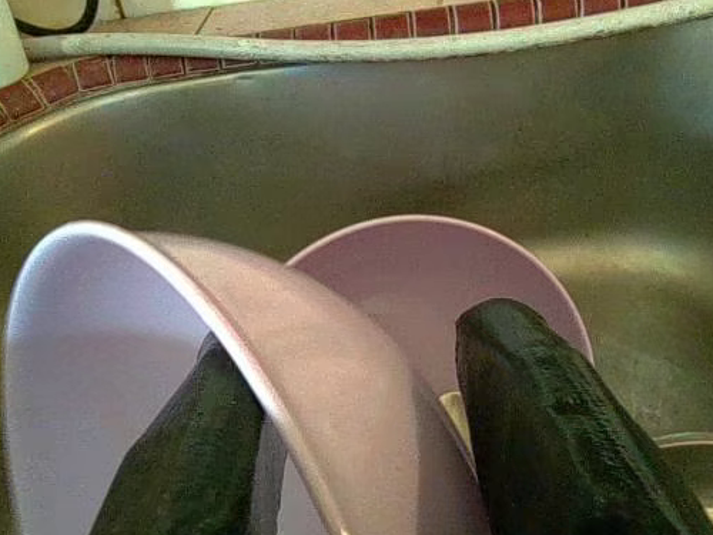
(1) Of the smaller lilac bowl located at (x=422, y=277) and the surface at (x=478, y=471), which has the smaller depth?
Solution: The surface at (x=478, y=471) sits closer.
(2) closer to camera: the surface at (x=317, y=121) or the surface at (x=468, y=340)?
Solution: Closer: the surface at (x=468, y=340)
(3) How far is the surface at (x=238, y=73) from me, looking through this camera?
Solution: 10.9 inches or so.
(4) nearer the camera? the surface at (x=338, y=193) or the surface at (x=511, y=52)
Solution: The surface at (x=511, y=52), by the look of it.
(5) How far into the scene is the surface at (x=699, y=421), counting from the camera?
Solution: The surface at (x=699, y=421) sits about 10.7 inches away.
